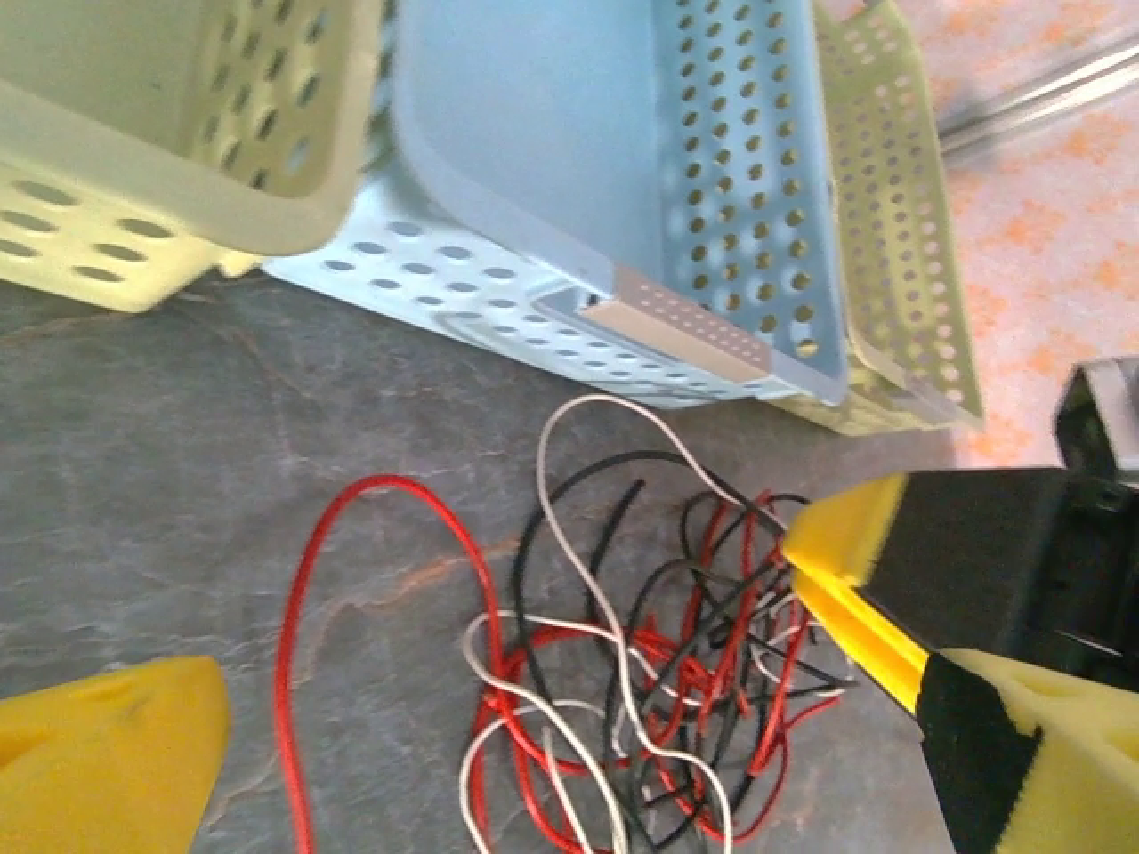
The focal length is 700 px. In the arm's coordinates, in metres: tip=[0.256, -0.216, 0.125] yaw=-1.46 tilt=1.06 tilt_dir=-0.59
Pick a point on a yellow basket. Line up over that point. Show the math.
Yellow basket: pixel (184, 134)
Where the gripper would land: (214, 663)
Offset right in the picture ≈ -0.028 m
Offset up in the picture ≈ 0.131 m
Picture right, in the arm's axes = (cos(yaw), sin(yaw)) = (cos(-1.46), sin(-1.46)) = (0.111, -0.994)
Picture up, in the arm's axes = (-sin(yaw), cos(yaw)) = (0.994, 0.111)
Move = offset right × picture right + offset up × picture up = -0.028 × (0.111, -0.994) + 0.131 × (0.994, 0.111) = (0.127, 0.042) m
Goal = tip + move = (0.256, -0.216) + (0.127, 0.042) = (0.383, -0.174) m
Distance to move = √(0.127² + 0.042²) = 0.134 m
Lined up to begin with (within 0.02 m)? 0.134 ≥ 0.02, so no
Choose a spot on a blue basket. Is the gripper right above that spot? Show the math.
Blue basket: pixel (575, 150)
Where the gripper would land: (214, 663)
Offset right in the picture ≈ 0.123 m
Offset up in the picture ≈ 0.210 m
Picture right, in the arm's axes = (cos(yaw), sin(yaw)) = (cos(-1.46), sin(-1.46)) = (0.111, -0.994)
Picture up, in the arm's axes = (-sin(yaw), cos(yaw)) = (0.994, 0.111)
Move = offset right × picture right + offset up × picture up = 0.123 × (0.111, -0.994) + 0.210 × (0.994, 0.111) = (0.222, -0.099) m
Goal = tip + move = (0.256, -0.216) + (0.222, -0.099) = (0.478, -0.315) m
Distance to move = √(0.222² + (-0.099)²) = 0.243 m
Lined up (within 0.02 m)? 0.243 ≥ 0.02, so no
